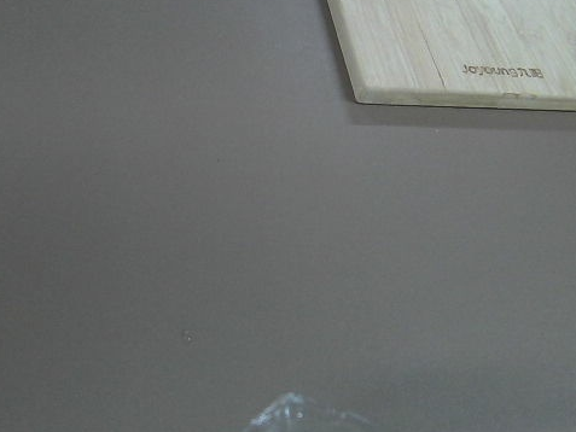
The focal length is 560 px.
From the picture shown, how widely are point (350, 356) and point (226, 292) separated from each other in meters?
0.07

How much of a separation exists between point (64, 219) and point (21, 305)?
5.4cm

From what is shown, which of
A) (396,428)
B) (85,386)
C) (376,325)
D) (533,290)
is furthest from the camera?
(533,290)

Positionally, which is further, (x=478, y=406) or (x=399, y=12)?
(x=399, y=12)

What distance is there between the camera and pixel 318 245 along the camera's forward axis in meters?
0.33

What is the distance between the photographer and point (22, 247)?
0.952ft

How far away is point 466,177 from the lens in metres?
0.39

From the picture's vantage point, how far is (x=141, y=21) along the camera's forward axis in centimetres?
40.0

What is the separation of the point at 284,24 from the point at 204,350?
26.8 cm

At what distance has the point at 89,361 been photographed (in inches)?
10.59

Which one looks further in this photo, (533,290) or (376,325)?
(533,290)

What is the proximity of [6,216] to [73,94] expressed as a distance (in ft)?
0.32

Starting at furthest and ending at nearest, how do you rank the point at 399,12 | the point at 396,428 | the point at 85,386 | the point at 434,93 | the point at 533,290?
1. the point at 399,12
2. the point at 434,93
3. the point at 533,290
4. the point at 396,428
5. the point at 85,386

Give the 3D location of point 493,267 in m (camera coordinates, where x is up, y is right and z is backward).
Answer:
(-0.032, 0.127, -0.356)

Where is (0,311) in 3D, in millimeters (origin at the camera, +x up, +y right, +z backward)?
(-48, -142, -271)

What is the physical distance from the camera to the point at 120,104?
356 mm

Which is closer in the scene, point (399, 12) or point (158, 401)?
point (158, 401)

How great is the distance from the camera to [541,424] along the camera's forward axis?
1.010ft

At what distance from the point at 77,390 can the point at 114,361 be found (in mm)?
21

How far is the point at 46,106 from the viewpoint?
13.43 inches

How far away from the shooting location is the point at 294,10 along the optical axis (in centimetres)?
44.6

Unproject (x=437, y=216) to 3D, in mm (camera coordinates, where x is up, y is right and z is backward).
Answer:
(0, 96, -367)

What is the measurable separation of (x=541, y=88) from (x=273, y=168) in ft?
0.74
